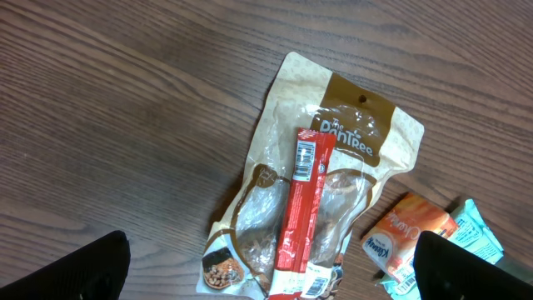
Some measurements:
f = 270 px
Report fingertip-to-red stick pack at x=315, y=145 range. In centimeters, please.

about 13.8 centimeters

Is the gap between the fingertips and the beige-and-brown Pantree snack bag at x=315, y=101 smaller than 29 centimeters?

yes

